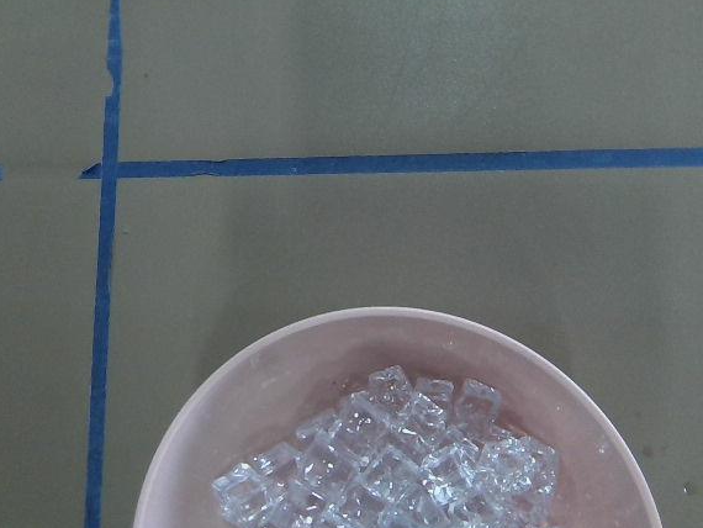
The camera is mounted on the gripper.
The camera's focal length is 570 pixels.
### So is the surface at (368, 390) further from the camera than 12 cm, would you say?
Yes.

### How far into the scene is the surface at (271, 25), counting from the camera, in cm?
34.1 cm.

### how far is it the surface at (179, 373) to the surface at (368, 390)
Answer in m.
0.116 m.

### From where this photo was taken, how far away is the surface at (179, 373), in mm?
332 mm.

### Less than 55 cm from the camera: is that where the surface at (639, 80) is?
Yes.

